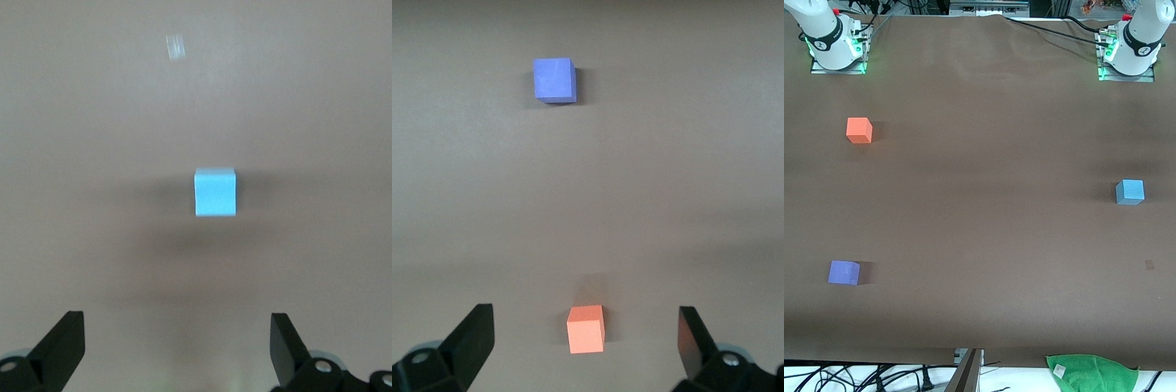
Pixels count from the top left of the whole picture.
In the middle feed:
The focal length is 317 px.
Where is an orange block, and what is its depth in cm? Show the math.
Location: (586, 335)
Opposite edges: (584, 305), (587, 353)
Size in the image = √((587 − 584)² + (353 − 305)²) = 48 px
Actual size ≈ 8.7 cm
Depth = focal length × actual size ÷ size in the image = 317 × 8.7 ÷ 48 = 57.5 cm
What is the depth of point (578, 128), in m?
0.574
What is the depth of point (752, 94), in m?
0.558
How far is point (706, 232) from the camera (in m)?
0.598
